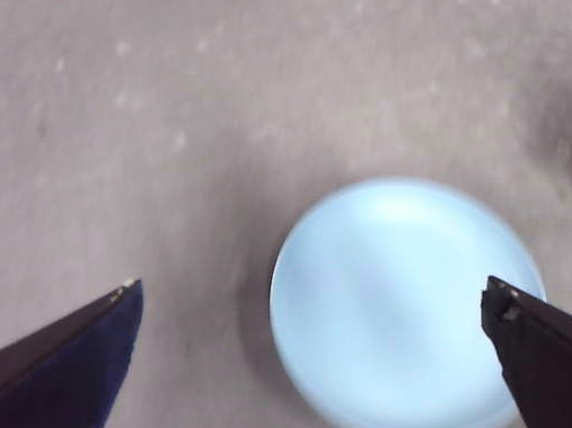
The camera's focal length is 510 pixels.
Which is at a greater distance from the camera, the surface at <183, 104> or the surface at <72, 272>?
surface at <183, 104>

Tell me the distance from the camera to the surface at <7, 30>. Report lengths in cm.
56.5

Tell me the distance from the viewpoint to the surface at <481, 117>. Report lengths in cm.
48.5

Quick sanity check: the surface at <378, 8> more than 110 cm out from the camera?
no

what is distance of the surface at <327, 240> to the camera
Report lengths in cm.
42.0

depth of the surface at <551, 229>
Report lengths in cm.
42.4

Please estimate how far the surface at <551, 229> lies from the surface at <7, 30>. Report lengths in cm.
58.3

